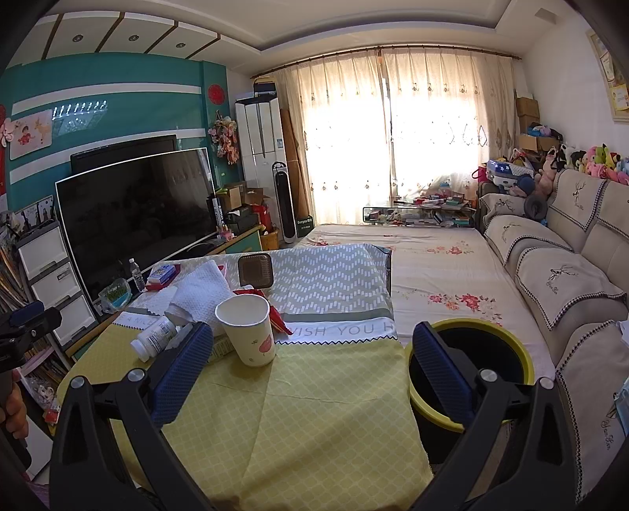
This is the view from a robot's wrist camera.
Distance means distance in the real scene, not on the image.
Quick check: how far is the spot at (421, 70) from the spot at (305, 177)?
2.03 m
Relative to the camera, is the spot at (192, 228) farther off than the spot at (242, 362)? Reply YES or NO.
YES
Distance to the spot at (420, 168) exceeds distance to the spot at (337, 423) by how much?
2.26 m
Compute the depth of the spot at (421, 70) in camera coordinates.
1.92 m
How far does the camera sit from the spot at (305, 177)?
2.97 m
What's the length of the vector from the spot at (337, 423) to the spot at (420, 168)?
2.84 m
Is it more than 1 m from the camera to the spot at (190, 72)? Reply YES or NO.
YES
